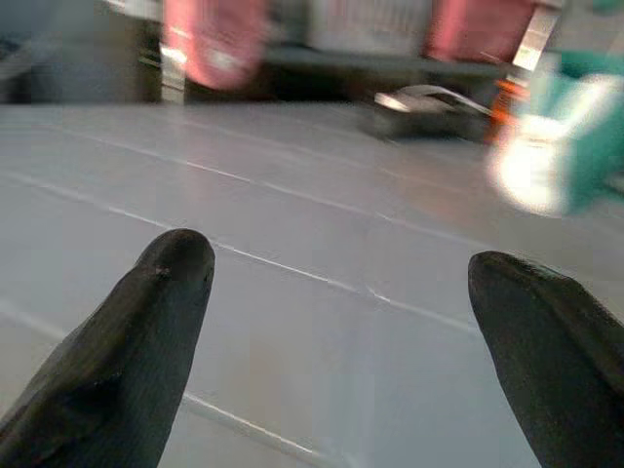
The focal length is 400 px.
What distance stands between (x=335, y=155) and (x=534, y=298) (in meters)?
0.398

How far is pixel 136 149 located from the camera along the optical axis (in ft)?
1.325

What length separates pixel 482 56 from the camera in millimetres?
841

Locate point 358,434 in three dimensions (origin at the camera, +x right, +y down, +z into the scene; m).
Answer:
(0.019, 0.084, 0.163)

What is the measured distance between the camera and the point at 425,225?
0.335 metres

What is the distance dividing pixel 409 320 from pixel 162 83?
1.675 ft

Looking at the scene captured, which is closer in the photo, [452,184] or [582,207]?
[582,207]

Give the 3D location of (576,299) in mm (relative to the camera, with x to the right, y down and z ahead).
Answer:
(48, 12, 71)

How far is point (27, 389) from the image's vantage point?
0.064 m

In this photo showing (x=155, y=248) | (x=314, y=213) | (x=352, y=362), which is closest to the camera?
(x=155, y=248)

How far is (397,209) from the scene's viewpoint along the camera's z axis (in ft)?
1.169

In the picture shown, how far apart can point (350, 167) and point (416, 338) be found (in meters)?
0.251

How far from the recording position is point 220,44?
51.2cm

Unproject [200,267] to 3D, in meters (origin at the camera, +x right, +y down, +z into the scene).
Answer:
(-0.025, 0.008, 0.090)

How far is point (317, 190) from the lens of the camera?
1.208 feet

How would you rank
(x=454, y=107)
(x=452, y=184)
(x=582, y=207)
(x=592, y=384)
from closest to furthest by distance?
(x=592, y=384) < (x=582, y=207) < (x=452, y=184) < (x=454, y=107)

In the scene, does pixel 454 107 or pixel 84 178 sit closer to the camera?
pixel 84 178

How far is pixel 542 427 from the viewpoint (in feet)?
0.233

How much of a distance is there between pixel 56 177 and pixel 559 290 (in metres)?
0.372

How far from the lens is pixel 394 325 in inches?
8.84

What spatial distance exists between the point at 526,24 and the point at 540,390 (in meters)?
1.014

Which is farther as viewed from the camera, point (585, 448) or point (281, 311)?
point (281, 311)

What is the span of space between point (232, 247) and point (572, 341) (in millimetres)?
228
